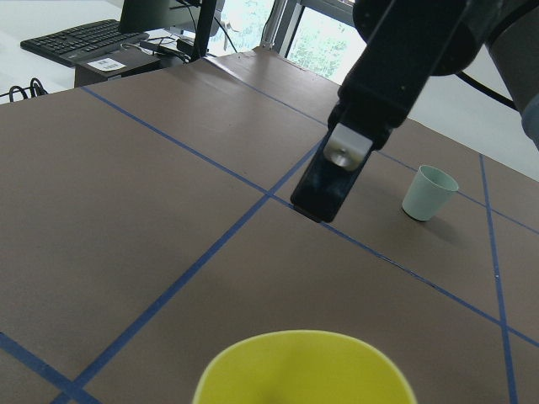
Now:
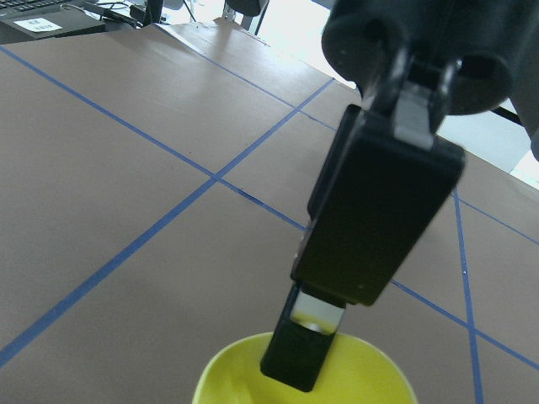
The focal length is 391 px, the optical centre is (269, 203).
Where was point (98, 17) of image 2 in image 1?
[150, 52]
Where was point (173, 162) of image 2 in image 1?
[232, 182]
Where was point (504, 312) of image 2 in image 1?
[536, 313]
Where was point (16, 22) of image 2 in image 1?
[89, 63]
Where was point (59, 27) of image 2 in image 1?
[123, 65]
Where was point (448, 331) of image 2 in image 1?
[482, 327]
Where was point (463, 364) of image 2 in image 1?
[497, 357]
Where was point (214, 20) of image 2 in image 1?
[253, 49]
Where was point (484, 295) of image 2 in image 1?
[517, 296]
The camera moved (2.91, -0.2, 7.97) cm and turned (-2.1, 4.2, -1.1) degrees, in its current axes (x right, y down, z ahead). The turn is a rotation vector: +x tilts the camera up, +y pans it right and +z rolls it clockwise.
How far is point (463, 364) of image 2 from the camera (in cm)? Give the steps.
Match in image 1: (497, 357)
Lens distortion: small
With the camera's turn undone = (497, 357) rotated by (2.1, -4.2, 1.1) degrees = (455, 339)
Shift in y = 339 − 364 = -25 px
Pixels from centre = 339 − 203 = 136 px
Depth = (focal length × move down − pixels from centre × move ahead) / shift = (391 × (-0.2) − 136 × 7.97) / (-25) = (-78.2 − 1083.92) / (-25) = -1162.12 / (-25) = 46.5 cm
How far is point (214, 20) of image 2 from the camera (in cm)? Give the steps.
Match in image 1: (253, 49)
Lens distortion: small
With the camera's turn undone = (253, 49) rotated by (2.1, -4.2, 1.1) degrees = (227, 31)
Shift in x = 227 − 214 = 13 px
Pixels from centre = 227 − 269 = -42 px
Depth = (focal length × move right − pixels from centre × move ahead) / shift = (391 × 2.91 − (-42) × 7.97) / 13 = (1137.81 − (-334.74)) / 13 = 1472.55 / 13 = 113.3 cm
